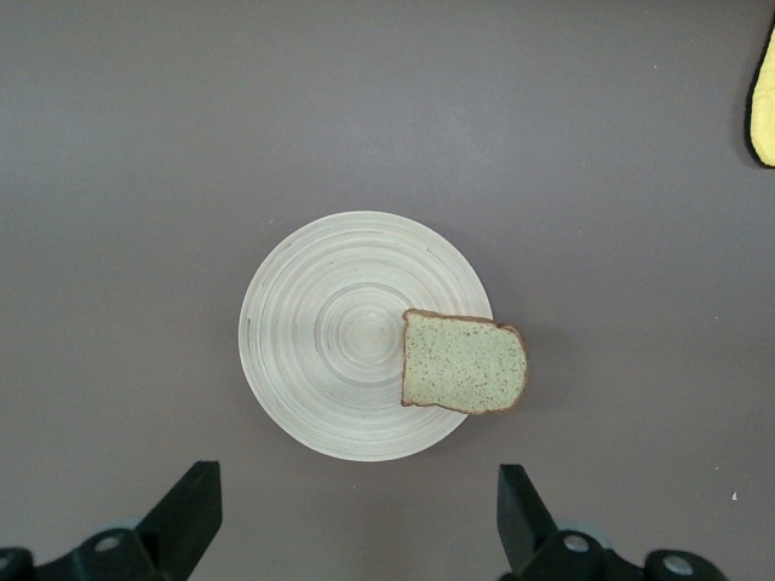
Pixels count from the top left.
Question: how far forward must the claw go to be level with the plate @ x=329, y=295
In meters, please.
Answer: Approximately 0.406 meters.

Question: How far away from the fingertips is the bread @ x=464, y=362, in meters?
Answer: 0.375 meters in a straight line.

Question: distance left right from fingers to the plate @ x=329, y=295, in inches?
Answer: From here, 2.5 inches to the left.

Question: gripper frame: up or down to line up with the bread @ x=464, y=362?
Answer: Shift down.

